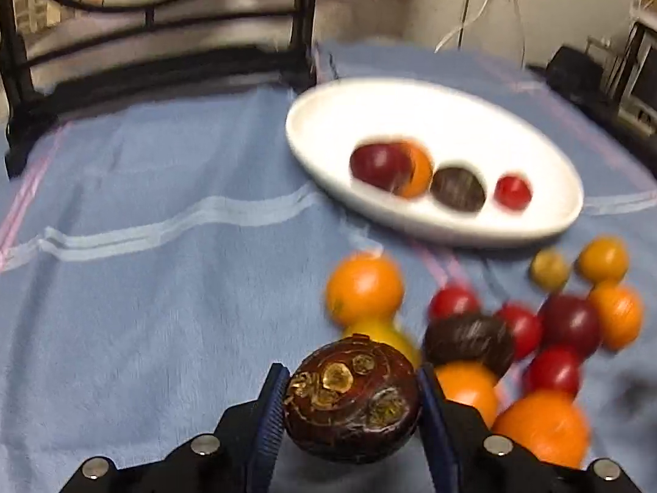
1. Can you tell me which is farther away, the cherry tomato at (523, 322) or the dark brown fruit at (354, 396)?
The cherry tomato
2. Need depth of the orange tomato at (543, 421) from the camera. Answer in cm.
Approx. 13.0 cm
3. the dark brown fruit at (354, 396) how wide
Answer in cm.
Approx. 4.0 cm
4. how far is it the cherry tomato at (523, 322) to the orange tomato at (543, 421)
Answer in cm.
Approx. 6.1 cm
